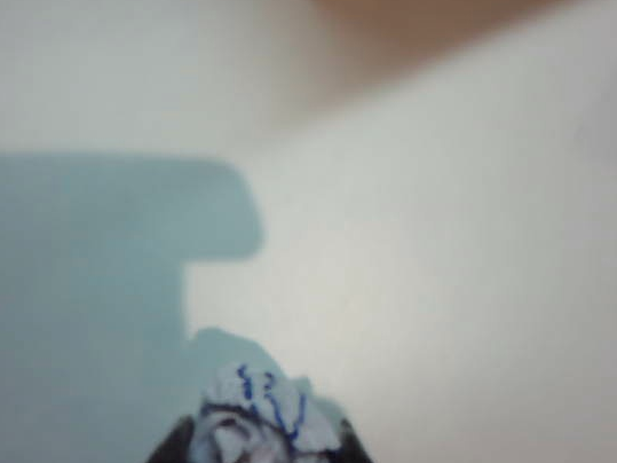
Not the pixel distance, the real one: how far is the spot at pixel (87, 392) from the spot at pixel (178, 20)? 8.6 centimeters
Judging from the image, how far is the spot at pixel (153, 24) from the spot at pixel (374, 123)? 5.5 centimeters
What's the distance to the spot at pixel (178, 20) from the camera position? 12.0 centimeters
How far is the spot at pixel (136, 166) away from the spot at pixel (591, 444)? 13.0 centimeters
Please tell me the depth of the spot at pixel (591, 444) as seen from the camera. 13.1 centimeters
Could you estimate how far the spot at pixel (87, 392) is from the camera? 11.6 centimeters
